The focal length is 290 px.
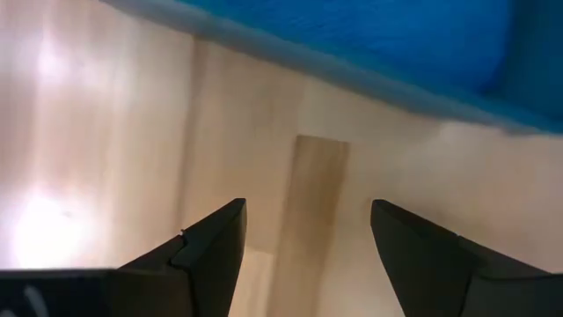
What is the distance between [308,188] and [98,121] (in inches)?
4.13

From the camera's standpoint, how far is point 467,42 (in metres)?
0.102

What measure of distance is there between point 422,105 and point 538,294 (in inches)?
3.05

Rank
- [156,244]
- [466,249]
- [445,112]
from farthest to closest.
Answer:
[156,244]
[445,112]
[466,249]

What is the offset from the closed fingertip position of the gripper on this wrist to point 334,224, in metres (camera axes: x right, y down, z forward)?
(0.011, 0.007, 0.009)

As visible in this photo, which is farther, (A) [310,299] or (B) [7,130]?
(B) [7,130]

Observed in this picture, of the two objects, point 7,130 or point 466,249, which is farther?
point 7,130

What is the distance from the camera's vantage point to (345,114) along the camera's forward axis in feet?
0.376

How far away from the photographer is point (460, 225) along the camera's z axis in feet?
0.360

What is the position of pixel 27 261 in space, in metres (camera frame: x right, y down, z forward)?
(-0.136, 0.053, 0.150)

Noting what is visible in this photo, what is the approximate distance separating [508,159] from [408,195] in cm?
3.8

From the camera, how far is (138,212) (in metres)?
0.136

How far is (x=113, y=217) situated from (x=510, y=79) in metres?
0.177

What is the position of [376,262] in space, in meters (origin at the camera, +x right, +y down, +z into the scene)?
(0.038, 0.041, 0.116)

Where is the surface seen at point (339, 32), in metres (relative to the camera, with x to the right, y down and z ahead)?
(0.022, -0.051, 0.111)

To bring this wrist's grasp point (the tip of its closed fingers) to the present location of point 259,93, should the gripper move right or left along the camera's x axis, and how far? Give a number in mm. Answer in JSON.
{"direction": "left", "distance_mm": 20}

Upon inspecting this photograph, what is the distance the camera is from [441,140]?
0.109 metres

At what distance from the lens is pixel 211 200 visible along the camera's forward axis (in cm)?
12.8

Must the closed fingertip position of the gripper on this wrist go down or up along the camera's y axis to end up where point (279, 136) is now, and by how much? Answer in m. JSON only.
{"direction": "up", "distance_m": 0.029}

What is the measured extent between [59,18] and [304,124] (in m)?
0.129

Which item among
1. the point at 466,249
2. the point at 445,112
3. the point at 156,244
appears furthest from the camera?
the point at 156,244

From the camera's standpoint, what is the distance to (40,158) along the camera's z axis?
143mm

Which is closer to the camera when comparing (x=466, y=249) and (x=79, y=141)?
(x=466, y=249)

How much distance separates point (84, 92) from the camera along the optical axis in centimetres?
13.6

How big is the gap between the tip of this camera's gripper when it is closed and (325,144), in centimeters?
2.8

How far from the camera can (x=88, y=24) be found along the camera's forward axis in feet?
0.434

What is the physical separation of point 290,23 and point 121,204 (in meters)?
0.114
